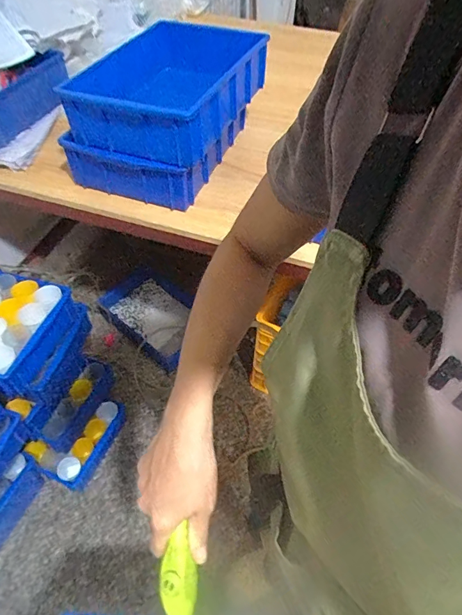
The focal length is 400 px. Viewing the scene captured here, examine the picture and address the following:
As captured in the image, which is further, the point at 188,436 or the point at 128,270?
the point at 128,270

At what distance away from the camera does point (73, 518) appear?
1.139m

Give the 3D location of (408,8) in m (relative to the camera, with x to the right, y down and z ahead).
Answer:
(0.095, -0.161, 0.214)

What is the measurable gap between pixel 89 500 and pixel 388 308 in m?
1.210

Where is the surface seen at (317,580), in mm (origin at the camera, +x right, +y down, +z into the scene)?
(78, 247, 359)

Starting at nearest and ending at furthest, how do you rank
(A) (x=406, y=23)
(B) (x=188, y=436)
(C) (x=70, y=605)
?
(A) (x=406, y=23) < (B) (x=188, y=436) < (C) (x=70, y=605)

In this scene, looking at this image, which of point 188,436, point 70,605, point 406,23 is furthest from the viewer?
point 70,605

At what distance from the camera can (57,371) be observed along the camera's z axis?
1.026 m

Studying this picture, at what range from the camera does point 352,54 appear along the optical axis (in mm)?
235

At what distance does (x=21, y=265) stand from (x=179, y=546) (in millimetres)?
1209

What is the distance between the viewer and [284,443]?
33.1 centimetres

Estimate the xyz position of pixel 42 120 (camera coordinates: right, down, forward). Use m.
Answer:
(-0.441, -0.438, 0.929)

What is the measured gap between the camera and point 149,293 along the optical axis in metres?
1.598

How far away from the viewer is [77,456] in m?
1.174

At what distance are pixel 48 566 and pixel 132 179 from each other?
1.031 metres

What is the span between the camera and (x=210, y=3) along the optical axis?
151.3cm

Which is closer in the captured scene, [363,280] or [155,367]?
[363,280]

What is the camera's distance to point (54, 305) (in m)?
0.944

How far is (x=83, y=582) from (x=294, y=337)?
1.126 metres

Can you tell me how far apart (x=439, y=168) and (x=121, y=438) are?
1273 millimetres

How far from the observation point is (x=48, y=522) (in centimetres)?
112.8

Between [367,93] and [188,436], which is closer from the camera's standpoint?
[367,93]

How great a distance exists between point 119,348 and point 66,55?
892 mm
